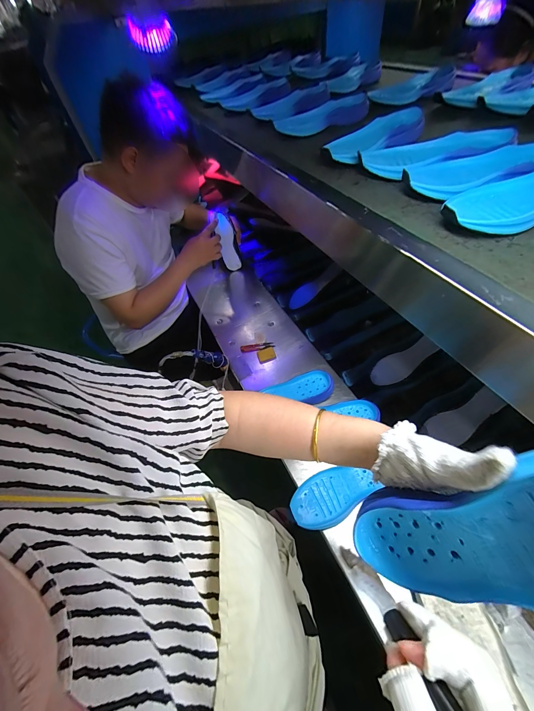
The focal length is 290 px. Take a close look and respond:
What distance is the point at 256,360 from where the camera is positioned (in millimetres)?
831

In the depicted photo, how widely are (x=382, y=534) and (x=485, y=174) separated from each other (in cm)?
53.5

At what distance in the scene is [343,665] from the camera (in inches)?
37.90

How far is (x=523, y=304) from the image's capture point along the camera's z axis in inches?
12.04

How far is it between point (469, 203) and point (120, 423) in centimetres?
52.8

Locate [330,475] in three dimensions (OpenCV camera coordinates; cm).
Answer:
(13.3, 25.3, 60.5)

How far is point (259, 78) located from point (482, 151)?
971 millimetres

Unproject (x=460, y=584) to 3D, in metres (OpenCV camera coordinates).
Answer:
(0.152, 0.180, 0.226)

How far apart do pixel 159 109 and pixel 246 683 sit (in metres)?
0.94

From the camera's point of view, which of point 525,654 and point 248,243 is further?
point 248,243

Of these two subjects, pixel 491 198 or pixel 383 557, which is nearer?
pixel 383 557

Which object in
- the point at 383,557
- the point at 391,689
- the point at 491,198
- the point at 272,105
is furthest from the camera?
the point at 272,105

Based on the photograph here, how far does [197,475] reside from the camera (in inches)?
10.42

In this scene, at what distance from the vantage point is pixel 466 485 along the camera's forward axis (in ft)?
0.68

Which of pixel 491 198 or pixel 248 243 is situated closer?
pixel 491 198

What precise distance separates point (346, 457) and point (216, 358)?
52.2cm

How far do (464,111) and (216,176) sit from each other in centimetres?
140.5

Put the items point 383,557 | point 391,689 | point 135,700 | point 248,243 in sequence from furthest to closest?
point 248,243 > point 383,557 > point 391,689 > point 135,700

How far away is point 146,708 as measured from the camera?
0.453 ft

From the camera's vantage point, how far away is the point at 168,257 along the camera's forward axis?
1076 millimetres

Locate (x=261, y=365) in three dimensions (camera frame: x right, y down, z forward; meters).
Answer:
(-0.016, 0.027, 0.825)

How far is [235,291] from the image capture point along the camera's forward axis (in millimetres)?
1065

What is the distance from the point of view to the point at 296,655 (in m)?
0.25
